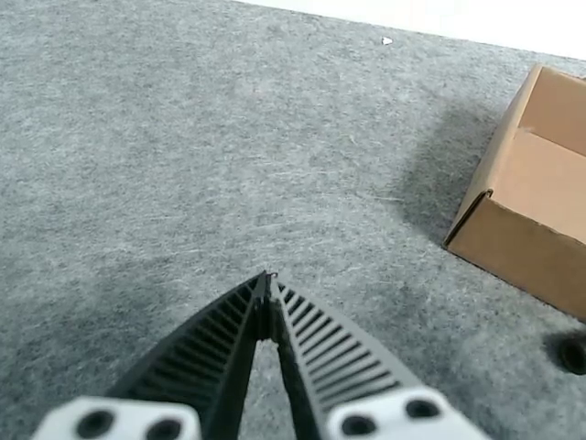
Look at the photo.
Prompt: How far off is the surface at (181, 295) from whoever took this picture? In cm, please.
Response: 20.6

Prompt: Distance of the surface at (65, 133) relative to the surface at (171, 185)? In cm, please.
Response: 8.4

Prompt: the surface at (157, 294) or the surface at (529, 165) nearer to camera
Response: surface at (157, 294)

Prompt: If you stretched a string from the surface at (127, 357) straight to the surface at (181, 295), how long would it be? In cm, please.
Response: 3.6

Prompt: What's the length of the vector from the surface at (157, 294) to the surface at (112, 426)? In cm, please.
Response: 14.1

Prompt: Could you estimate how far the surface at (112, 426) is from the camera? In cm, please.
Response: 6.9

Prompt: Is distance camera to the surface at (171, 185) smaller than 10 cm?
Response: no

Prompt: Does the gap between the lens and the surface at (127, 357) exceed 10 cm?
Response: yes

